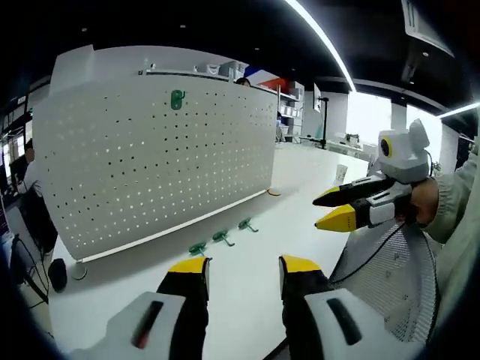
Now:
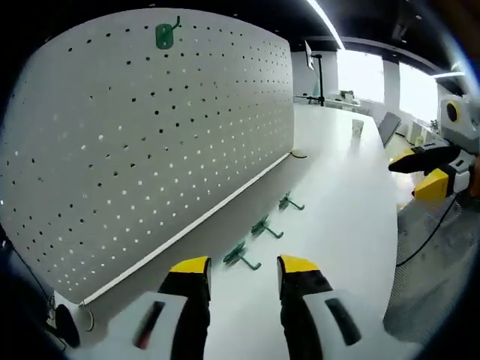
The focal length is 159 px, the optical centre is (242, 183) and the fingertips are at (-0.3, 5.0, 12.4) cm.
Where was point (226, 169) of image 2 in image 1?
[207, 195]
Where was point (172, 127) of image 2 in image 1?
[173, 161]
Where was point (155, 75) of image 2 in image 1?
[166, 127]
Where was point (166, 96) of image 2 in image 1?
[172, 141]
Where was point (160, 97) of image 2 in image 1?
[168, 142]
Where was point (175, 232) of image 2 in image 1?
[157, 231]
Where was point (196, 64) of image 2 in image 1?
[198, 121]
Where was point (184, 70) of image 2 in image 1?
[189, 125]
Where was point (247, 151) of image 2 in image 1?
[225, 184]
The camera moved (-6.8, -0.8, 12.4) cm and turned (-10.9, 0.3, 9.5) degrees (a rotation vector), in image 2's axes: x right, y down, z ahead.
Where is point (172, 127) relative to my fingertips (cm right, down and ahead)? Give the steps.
In image 1: (173, 161)
Lens distortion: too large to triangulate
Depth by eye ~ 18.8 cm
Right of the camera ~ -9.4 cm
Down from the camera ~ -7.5 cm
Offset = (right, down, depth) - fingertips = (-9.4, -7.5, 18.8) - (-0.3, 5.0, 12.4) = (-9.1, -12.5, 6.4) cm
Is that point where the fingertips would close? no
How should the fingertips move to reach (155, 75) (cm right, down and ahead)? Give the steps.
In image 1: (166, 127)
Lens distortion: too large to triangulate
Depth by eye ~ 14.0 cm
Right of the camera ~ -10.7 cm
Down from the camera ~ -13.3 cm
Offset = (right, down, depth) - fingertips = (-10.7, -13.3, 14.0) - (-0.3, 5.0, 12.4) = (-10.4, -18.3, 1.6) cm
Is that point where the fingertips would close? no
